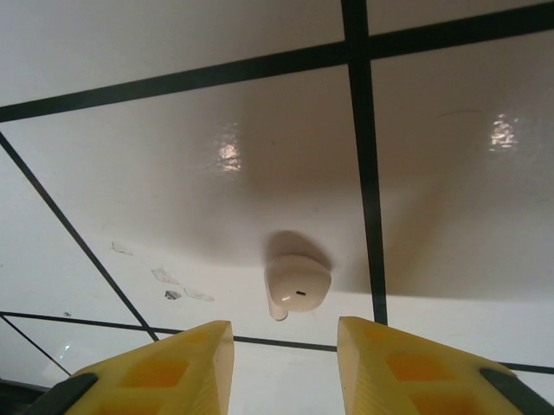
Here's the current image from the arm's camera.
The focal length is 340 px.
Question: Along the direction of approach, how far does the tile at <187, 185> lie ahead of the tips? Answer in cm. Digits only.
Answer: 1.6

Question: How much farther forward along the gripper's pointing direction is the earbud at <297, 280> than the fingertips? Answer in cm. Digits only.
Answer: 0.6

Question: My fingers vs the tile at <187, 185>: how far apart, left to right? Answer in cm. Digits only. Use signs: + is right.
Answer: -2.6

